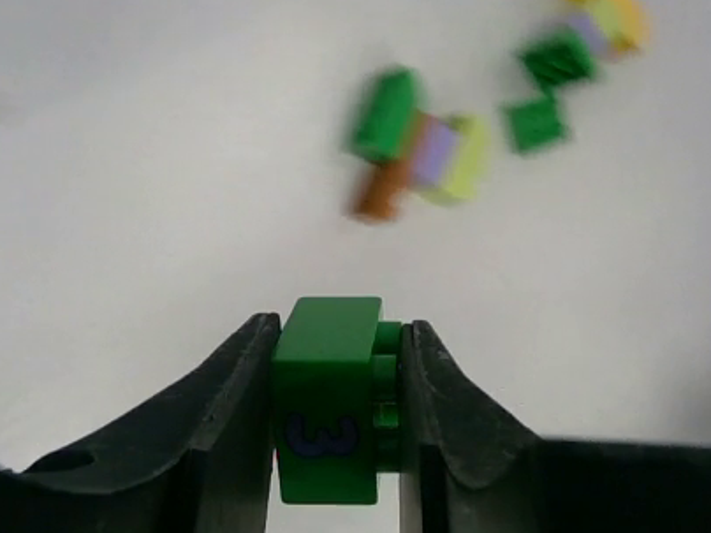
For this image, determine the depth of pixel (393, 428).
Approximately 4.9 in
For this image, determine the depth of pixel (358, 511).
Approximately 15.5 in
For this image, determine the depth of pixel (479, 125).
Approximately 15.0 in
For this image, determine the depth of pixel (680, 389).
Approximately 20.3 in
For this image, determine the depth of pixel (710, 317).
Approximately 20.8 in
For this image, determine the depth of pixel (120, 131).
Approximately 12.7 in
